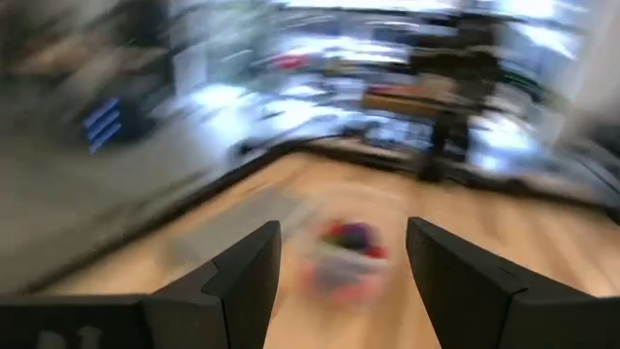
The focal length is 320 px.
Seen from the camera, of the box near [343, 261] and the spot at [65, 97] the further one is the spot at [65, 97].
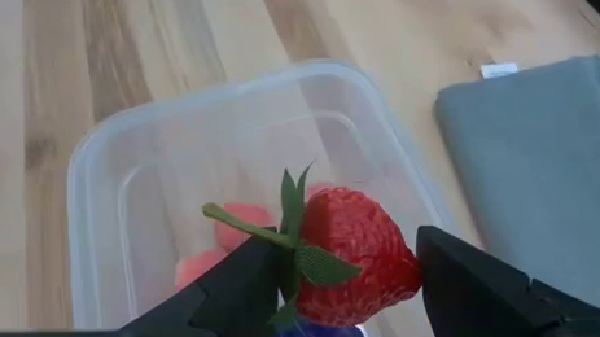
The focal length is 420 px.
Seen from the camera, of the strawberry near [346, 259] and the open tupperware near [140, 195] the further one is the open tupperware.
